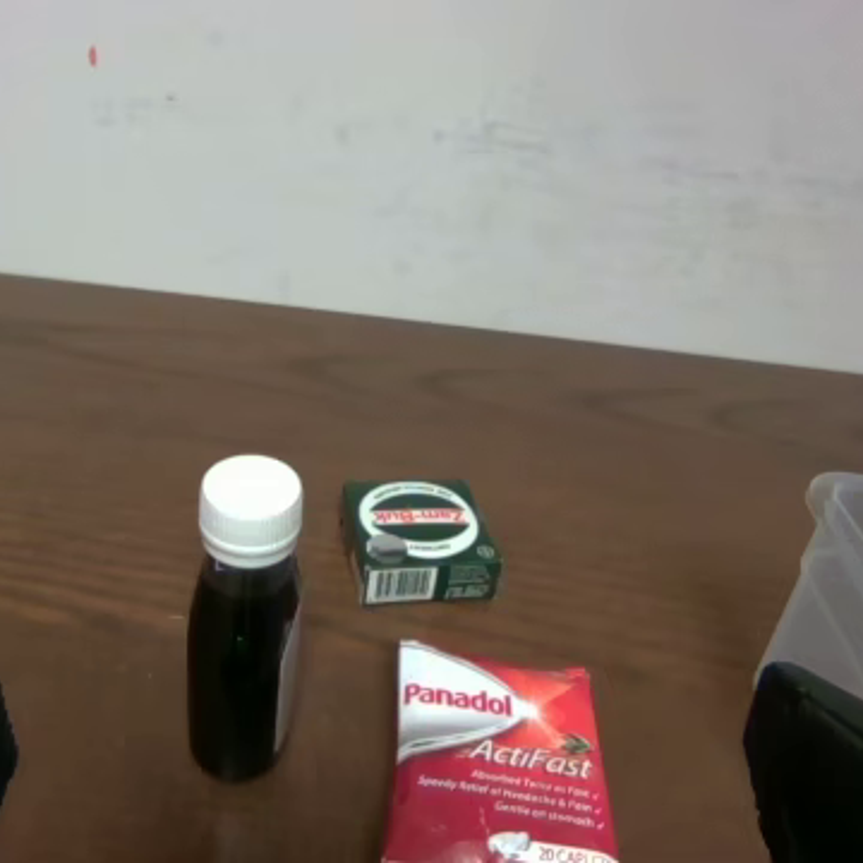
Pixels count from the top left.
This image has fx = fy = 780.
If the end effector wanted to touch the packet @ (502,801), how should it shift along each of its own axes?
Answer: That's 1.7 inches right, 5.1 inches down and 3.6 inches forward.
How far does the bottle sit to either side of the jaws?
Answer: Roughly 1.3 inches left.
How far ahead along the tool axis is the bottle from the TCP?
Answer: Around 4.4 inches to go.
